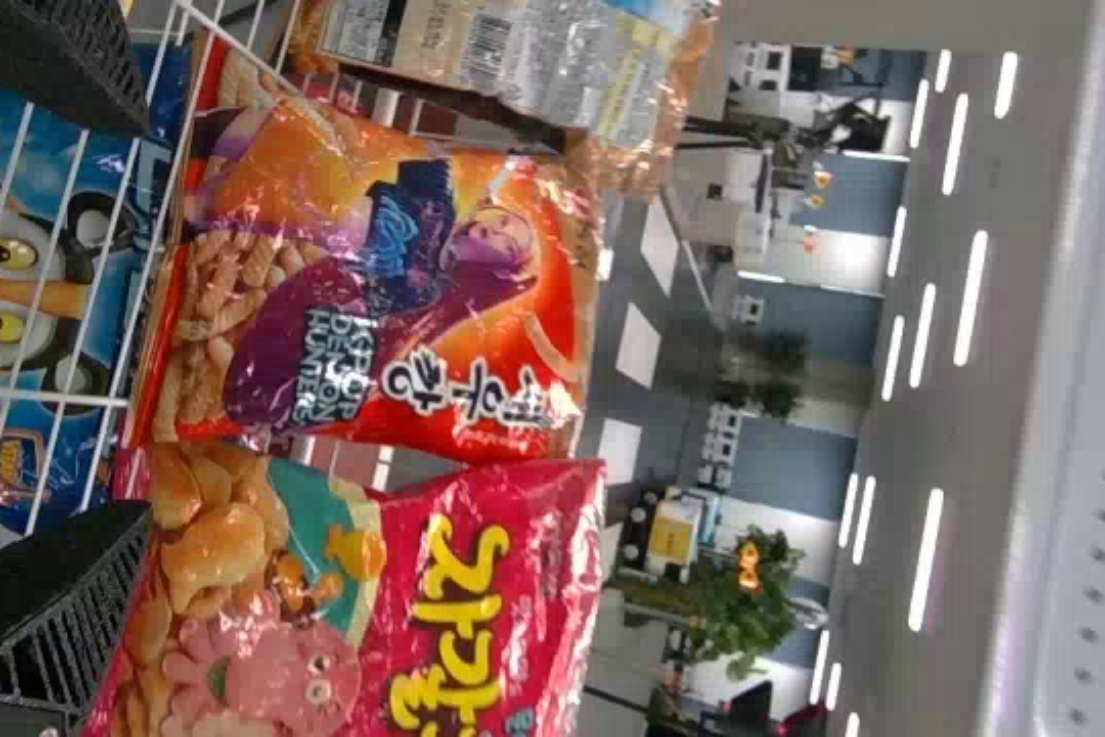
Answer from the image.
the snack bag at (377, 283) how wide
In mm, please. That'd be about 138 mm.
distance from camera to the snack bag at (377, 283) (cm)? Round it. Somewhere near 35 cm.
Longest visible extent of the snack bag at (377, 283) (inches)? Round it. 8 in end to end.
